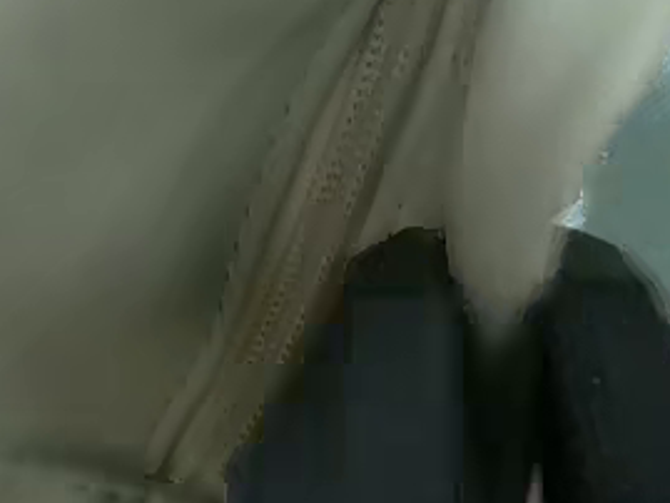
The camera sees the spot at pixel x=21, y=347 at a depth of 10.7 cm.
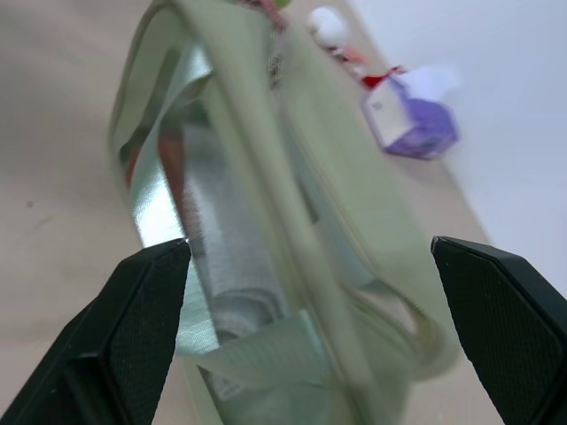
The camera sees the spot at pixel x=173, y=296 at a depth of 8.9 cm.
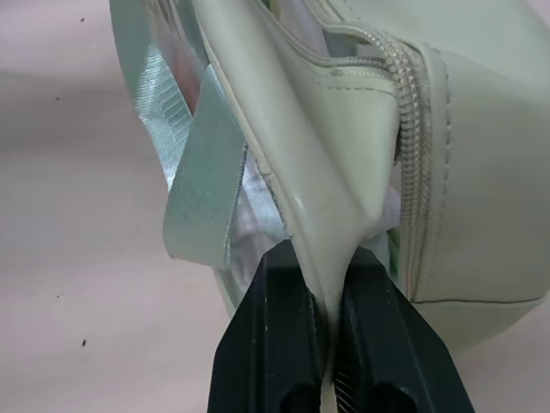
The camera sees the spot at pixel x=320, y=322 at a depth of 7.0 cm.
